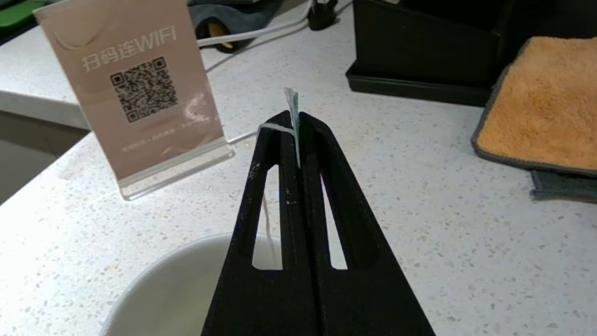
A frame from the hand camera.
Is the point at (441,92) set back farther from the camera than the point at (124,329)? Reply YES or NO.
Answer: YES
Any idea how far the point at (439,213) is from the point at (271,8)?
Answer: 408 mm
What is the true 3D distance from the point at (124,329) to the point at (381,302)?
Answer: 129 mm
